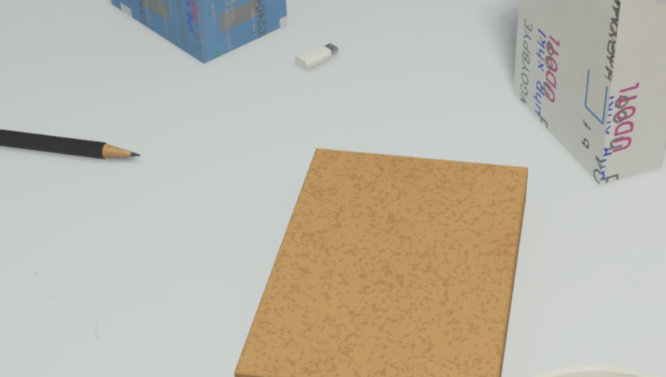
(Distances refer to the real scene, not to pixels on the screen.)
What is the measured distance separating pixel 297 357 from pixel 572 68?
21.1 cm

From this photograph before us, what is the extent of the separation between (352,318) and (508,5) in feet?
1.000

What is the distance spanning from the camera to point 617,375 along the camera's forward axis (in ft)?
1.586

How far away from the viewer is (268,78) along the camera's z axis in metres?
0.706

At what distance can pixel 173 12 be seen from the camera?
2.361 ft

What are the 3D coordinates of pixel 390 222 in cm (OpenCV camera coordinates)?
(2.6, 1.6, 56.9)

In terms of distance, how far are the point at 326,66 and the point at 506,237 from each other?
0.197 meters

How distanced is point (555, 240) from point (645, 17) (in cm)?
11.0

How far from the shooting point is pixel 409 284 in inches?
21.11

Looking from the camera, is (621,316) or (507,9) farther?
(507,9)

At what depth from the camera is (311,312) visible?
52.5 cm

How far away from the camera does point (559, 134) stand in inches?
25.33

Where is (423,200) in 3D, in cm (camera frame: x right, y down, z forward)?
(4.2, 0.6, 58.1)

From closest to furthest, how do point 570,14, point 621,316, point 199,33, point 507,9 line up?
point 621,316
point 570,14
point 199,33
point 507,9

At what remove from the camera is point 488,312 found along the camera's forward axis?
0.521 meters

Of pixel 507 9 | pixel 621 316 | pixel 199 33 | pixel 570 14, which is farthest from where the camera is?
pixel 507 9

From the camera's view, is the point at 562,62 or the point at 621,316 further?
the point at 562,62

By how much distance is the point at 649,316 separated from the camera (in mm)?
544

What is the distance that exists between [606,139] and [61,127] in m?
0.288

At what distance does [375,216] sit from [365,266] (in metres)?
0.035

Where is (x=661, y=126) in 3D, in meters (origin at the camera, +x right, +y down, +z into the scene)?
(0.160, -0.030, 0.609)

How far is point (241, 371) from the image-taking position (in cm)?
50.0
